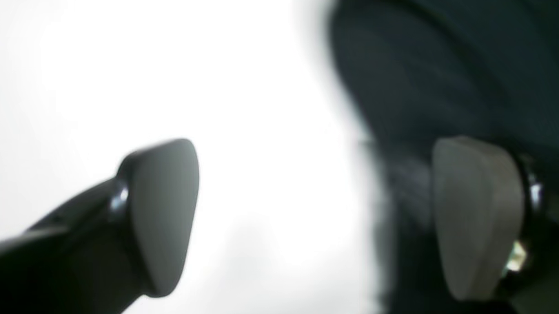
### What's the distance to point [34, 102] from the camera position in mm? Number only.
287

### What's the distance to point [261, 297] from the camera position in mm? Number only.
211

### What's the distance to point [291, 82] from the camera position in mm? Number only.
171

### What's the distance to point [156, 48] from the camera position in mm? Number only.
209

